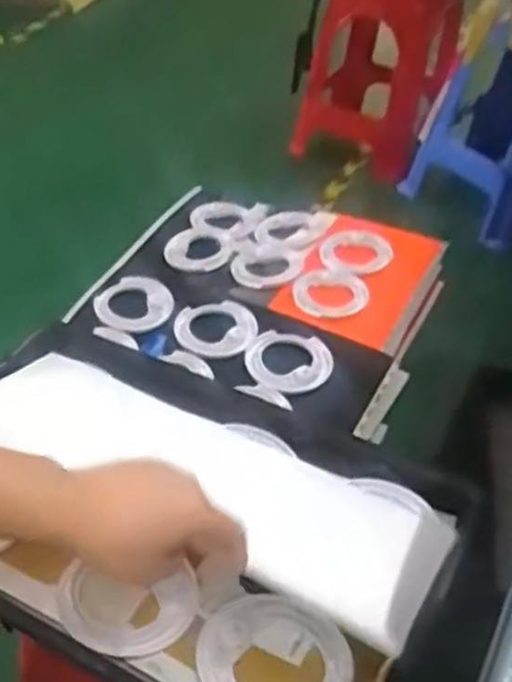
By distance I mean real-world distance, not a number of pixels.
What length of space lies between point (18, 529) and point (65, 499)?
34 millimetres

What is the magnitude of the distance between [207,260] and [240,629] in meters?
0.966

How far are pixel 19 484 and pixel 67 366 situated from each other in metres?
0.454

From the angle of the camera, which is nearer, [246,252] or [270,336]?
[270,336]

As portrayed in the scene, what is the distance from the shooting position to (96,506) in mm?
423

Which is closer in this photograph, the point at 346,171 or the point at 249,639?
the point at 249,639

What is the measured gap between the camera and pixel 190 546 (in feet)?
1.513

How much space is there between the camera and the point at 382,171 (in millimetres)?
2221

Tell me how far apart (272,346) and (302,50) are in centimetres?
124.7

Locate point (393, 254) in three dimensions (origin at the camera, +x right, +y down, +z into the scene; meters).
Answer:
(0.247, -0.147, 1.518)

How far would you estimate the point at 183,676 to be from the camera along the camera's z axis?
593 mm

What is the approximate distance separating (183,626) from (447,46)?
1.931m

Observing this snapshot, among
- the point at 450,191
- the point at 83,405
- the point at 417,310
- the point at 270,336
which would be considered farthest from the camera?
the point at 450,191

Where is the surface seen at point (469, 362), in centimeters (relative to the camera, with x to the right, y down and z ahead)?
(48.9, 7.2, 185.1)

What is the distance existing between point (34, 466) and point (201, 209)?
1.244m

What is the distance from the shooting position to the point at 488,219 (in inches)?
80.30

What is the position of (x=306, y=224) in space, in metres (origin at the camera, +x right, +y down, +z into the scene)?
(0.086, -0.219, 1.583)

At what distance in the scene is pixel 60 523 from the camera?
408 millimetres

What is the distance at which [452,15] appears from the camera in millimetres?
2126

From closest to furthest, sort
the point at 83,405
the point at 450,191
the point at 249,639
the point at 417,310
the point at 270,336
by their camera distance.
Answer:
the point at 249,639, the point at 83,405, the point at 270,336, the point at 417,310, the point at 450,191

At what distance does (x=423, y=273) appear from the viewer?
148.4 centimetres

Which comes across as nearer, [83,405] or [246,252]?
[83,405]

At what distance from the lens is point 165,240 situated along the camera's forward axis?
5.108ft
